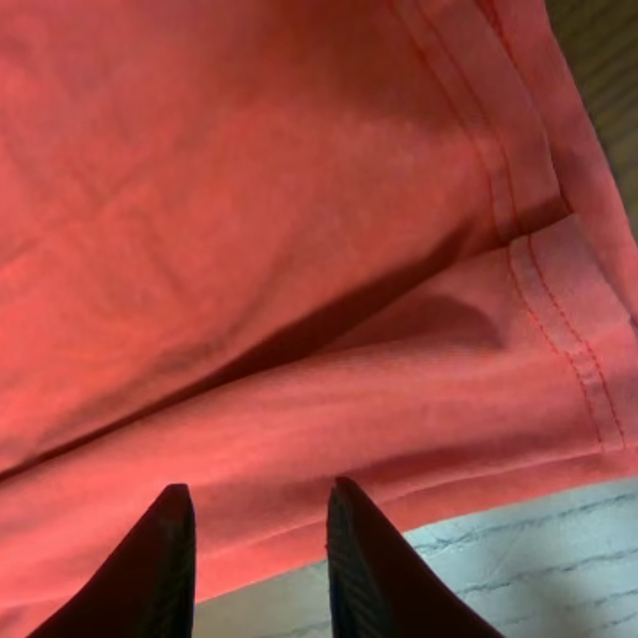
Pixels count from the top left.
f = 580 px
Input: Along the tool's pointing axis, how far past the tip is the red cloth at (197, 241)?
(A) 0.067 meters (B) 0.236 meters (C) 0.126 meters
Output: (C) 0.126 meters
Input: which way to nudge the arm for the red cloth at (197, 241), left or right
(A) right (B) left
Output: (B) left
